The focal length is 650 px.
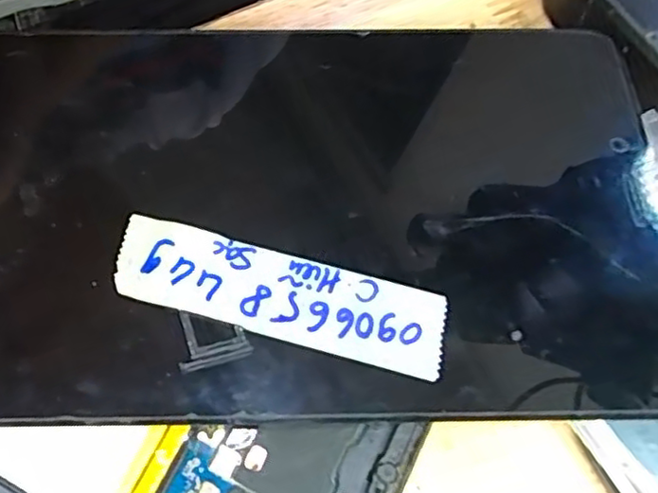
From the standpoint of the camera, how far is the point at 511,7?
250 millimetres

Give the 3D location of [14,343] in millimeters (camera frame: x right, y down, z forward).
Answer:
(-82, 25, 156)

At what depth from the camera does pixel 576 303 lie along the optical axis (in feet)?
0.632

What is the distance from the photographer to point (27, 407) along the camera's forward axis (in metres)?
0.151

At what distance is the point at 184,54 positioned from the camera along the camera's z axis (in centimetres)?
36.9

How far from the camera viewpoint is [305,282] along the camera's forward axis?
7.04 inches

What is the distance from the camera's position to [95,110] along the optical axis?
0.349 meters

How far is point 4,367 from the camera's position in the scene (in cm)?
15.3

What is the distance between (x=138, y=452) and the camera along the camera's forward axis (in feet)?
0.534

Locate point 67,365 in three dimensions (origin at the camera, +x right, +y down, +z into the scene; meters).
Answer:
(-0.068, 0.031, 0.157)

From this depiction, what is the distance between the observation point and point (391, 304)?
18.1 cm

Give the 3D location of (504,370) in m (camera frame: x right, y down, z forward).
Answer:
(0.042, 0.032, 0.181)
